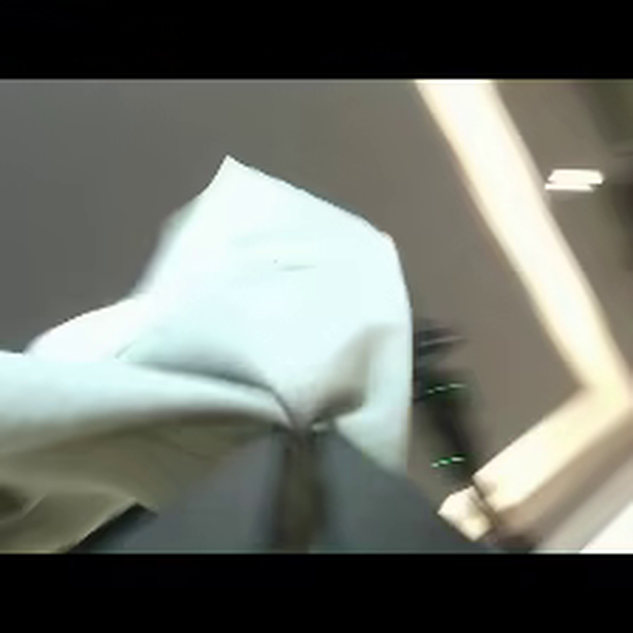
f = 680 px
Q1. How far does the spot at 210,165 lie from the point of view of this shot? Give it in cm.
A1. 47.9 cm.

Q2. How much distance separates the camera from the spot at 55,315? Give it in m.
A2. 0.428 m.

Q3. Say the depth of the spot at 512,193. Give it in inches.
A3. 22.5 in.

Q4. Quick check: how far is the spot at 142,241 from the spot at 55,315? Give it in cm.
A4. 7.4 cm.

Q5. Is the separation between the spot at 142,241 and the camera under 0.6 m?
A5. Yes.

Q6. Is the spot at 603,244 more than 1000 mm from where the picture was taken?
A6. No.

